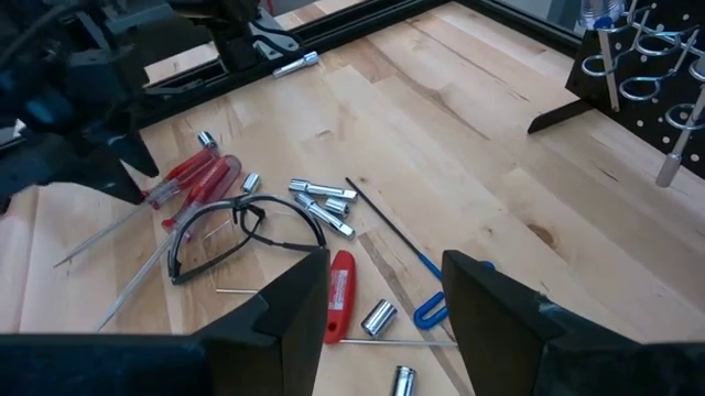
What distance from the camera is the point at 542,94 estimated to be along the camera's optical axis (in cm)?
41.6

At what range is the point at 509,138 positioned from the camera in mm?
378

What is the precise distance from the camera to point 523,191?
333mm

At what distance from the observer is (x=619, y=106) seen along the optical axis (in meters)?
0.326

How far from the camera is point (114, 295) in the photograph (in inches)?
12.97

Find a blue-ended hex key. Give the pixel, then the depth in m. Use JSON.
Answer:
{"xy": [425, 308], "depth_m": 0.275}

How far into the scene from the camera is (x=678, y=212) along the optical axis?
0.295 metres

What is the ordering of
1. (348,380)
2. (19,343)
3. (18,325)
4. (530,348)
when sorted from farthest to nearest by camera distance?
(18,325) > (348,380) > (530,348) > (19,343)

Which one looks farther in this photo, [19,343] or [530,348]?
[530,348]

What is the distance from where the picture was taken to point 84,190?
430 millimetres

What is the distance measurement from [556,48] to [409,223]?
0.340 meters

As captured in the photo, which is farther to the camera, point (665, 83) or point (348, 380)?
point (665, 83)

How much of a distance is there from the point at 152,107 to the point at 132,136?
146 millimetres

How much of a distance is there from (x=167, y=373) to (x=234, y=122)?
0.475 metres

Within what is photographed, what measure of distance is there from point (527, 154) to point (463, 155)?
2.47 inches

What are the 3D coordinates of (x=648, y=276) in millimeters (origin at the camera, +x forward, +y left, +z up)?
(266, -223, -58)

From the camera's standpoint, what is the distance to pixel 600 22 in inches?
10.57

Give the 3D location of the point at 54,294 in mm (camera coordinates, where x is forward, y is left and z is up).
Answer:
(340, 290, -92)
